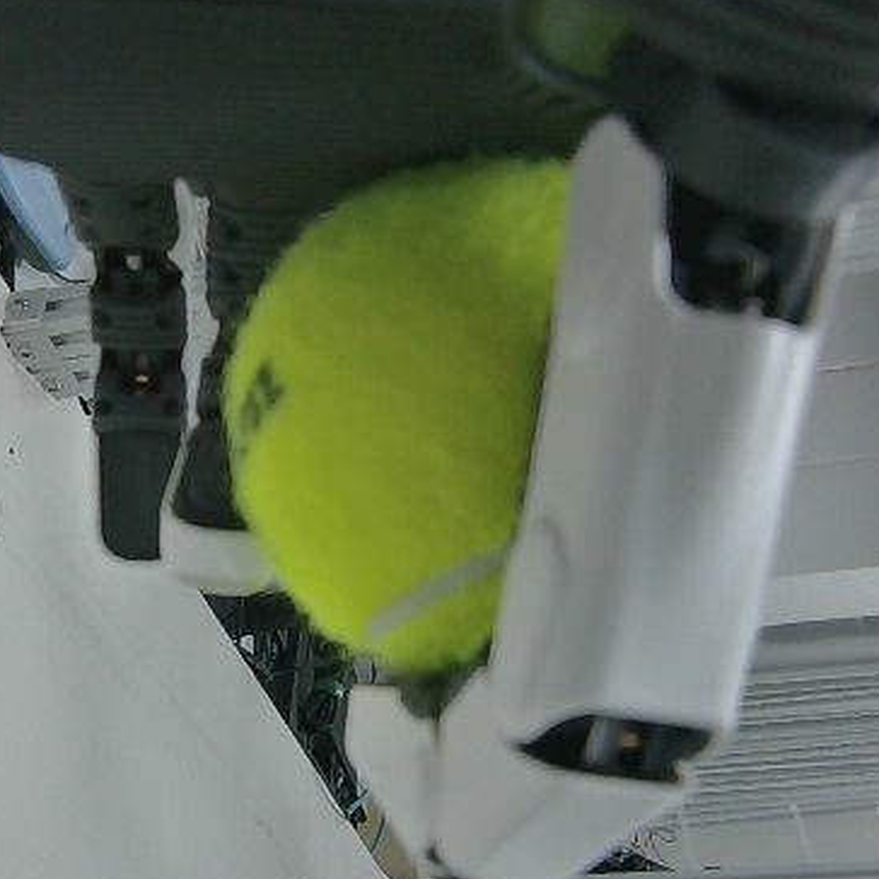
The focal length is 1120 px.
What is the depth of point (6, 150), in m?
0.109
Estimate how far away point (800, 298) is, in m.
0.085
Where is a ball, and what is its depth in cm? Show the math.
Location: (409, 406)
Edges: (344, 646), (414, 176)
Size in the image = √((414 - 344)² + (646 - 176)²) = 475 px
Actual size ≈ 4.9 cm
Distance = focal length · actual size / size in the image = 1120 · 4.9 / 475 = 11.6 cm
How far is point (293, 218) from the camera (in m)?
0.120
